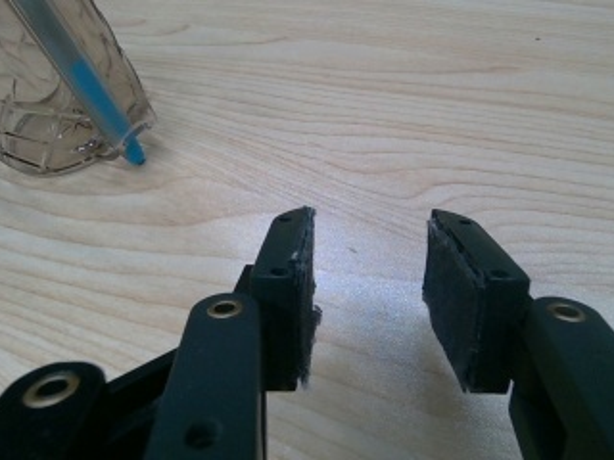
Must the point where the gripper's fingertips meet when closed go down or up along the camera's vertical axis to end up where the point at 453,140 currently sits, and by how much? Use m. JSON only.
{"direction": "up", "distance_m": 0.041}

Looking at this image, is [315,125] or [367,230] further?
[315,125]

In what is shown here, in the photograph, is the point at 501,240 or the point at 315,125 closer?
the point at 501,240

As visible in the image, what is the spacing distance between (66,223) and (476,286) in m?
0.164

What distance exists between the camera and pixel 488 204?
138 millimetres

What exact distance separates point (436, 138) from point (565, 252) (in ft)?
0.206

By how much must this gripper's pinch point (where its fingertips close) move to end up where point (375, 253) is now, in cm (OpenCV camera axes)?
(0.6, 0.1, 2.6)

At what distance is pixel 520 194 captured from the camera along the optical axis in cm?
13.8

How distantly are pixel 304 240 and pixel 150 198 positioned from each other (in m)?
0.105

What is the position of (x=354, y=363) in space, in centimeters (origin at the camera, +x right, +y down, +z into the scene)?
(1.4, 3.8, 11.9)

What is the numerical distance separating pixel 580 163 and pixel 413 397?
0.330ft

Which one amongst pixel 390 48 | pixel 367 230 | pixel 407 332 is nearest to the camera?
pixel 407 332

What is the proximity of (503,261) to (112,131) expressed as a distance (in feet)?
0.489

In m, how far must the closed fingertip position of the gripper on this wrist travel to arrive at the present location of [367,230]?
0.032

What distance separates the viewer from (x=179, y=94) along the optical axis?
208mm

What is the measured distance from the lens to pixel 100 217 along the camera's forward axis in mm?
173

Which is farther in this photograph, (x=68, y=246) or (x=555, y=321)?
(x=68, y=246)

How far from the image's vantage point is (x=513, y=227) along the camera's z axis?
13.2 cm

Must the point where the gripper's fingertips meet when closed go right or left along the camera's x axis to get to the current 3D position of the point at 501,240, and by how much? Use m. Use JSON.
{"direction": "right", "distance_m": 0.046}

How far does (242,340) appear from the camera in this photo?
65 millimetres

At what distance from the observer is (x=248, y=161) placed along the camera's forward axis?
173 mm

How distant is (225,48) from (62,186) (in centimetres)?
10.6

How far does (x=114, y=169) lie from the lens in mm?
187

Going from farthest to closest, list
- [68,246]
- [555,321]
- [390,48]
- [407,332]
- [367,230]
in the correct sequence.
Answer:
[390,48]
[68,246]
[367,230]
[407,332]
[555,321]

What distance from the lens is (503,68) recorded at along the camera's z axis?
174mm

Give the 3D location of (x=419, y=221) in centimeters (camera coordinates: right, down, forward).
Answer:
(3.8, -0.3, 14.0)

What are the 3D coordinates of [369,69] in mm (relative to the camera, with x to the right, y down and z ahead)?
(29, -74, 190)
